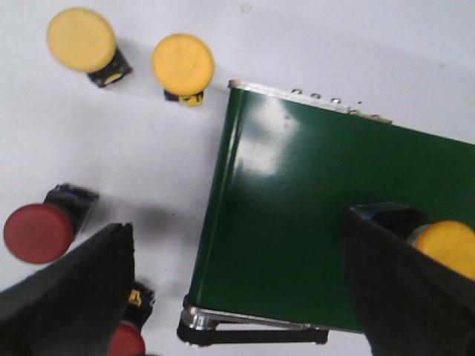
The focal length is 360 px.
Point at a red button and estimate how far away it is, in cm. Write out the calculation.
Pixel: (38, 233)
Edges: (38, 204), (38, 262)
Size in pixels = 262 − 204 = 58 px
Physical size ≈ 3.5 cm
Depth = focal length × physical size / size in pixels = 360 × 3.5 / 58 = 21.7 cm
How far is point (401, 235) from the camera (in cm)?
21.8
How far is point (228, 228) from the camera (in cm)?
24.1
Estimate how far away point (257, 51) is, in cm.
30.3
